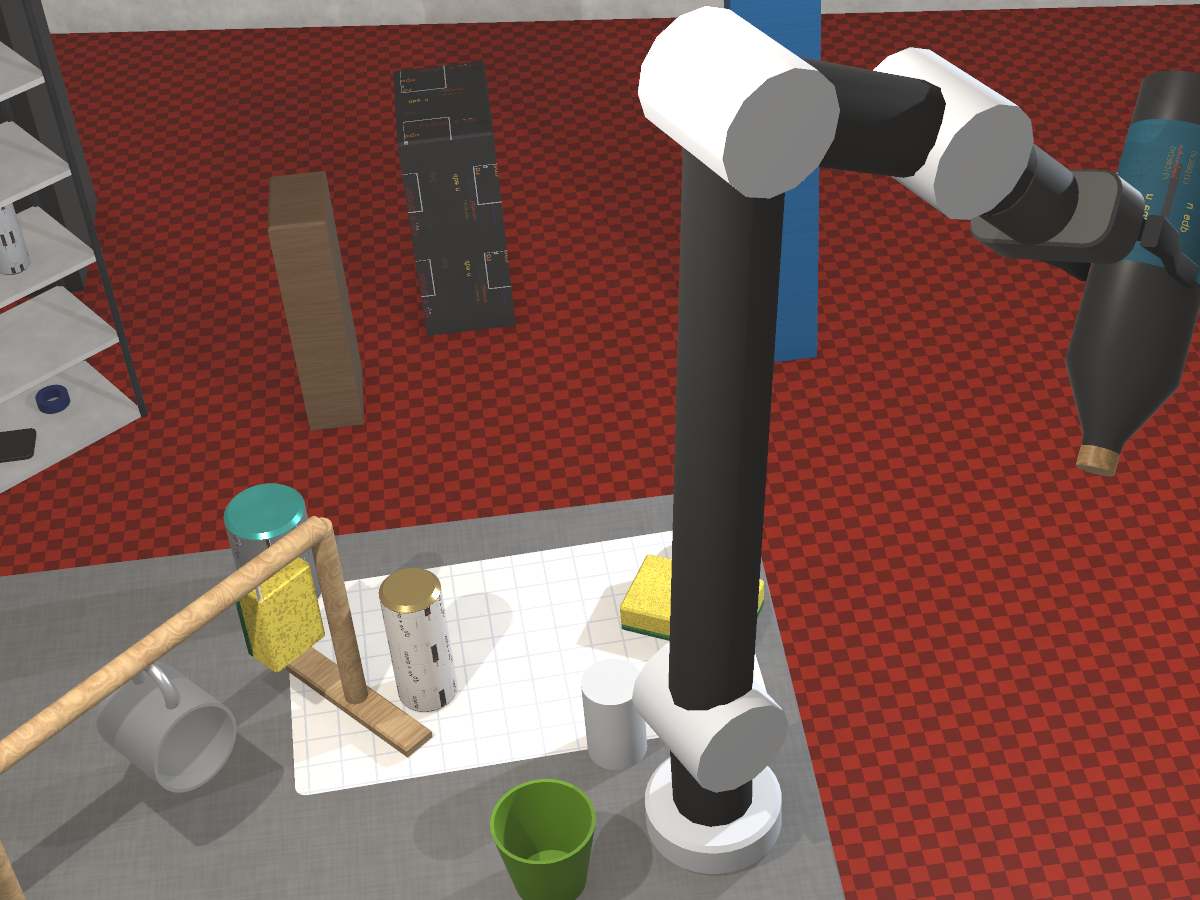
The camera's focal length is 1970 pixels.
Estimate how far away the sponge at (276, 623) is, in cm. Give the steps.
Real span ≈ 7.3 cm
Opposite edges: (246, 645), (316, 594)
Apparent span = √((316 - 246)² + (645 - 594)²) = 87 px
Distance = focal length × real span / apparent span = 1970 × 7.3 / 87 = 165.3 cm
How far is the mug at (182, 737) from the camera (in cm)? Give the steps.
Real span ≈ 10.3 cm
Opposite edges: (120, 688), (220, 767)
Apparent span = √((220 - 120)² + (767 - 688)²) = 127 px
Distance = focal length × real span / apparent span = 1970 × 10.3 / 127 = 159.8 cm
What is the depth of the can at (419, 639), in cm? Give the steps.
Real span ≈ 5.1 cm
Opposite edges: (389, 645), (448, 634)
Apparent span = √((448 - 389)² + (645 - 634)²) = 60 px
Distance = focal length × real span / apparent span = 1970 × 5.1 / 60 = 167.4 cm
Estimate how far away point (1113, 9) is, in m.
4.121
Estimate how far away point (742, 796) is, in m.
1.571
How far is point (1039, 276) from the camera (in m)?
3.453
